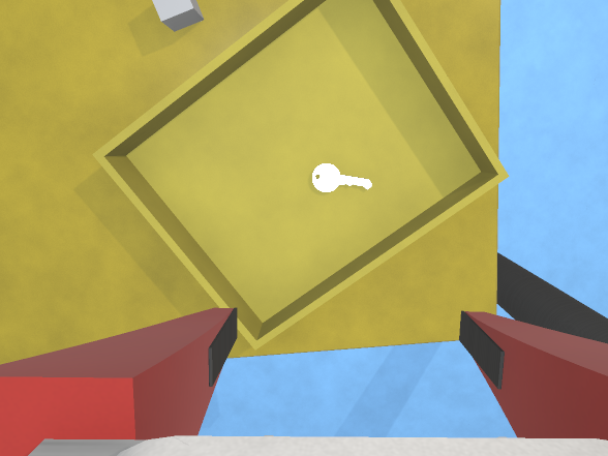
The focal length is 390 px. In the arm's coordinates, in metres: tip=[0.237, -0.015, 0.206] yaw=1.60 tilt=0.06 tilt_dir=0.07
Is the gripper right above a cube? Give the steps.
Cube: pixel (175, 2)
Going straight down, the gripper lands at: (333, 216)
Gap right in the picture ≈ -0.116 m
Gap up in the picture ≈ 0.156 m
Picture right, in the arm's axes = (cos(yaw), sin(yaw)) = (cos(1.60), sin(1.60)) = (-0.029, 1.000)
Picture up, in the arm's axes = (-sin(yaw), cos(yaw)) = (-1.000, -0.029)
Move = gap right · picture right + gap up · picture up = -0.116 · (-0.029, 1.000) + 0.156 · (-1.000, -0.029) = (-0.153, -0.121) m
Goal = tip + move = (0.237, -0.015) + (-0.153, -0.121) = (0.084, -0.136) m
Length of the move = √((-0.153)² + (-0.121)²) = 0.195 m
Lined up (within 0.02 m)? 0.195 ≥ 0.02, so no
